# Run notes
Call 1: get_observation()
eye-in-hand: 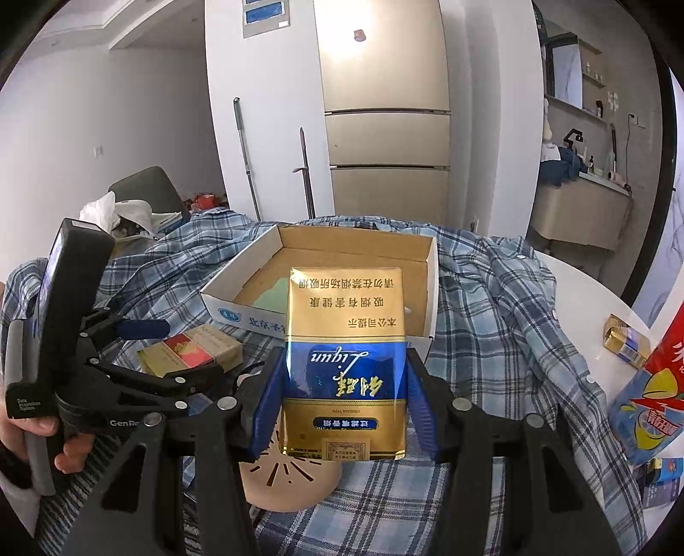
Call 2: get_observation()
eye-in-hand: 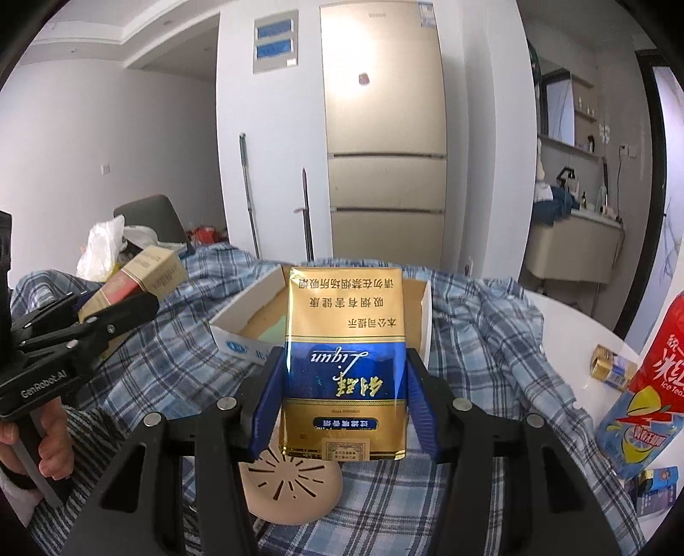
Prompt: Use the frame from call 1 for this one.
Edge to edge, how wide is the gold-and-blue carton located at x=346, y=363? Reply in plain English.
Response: Around 5 cm across.

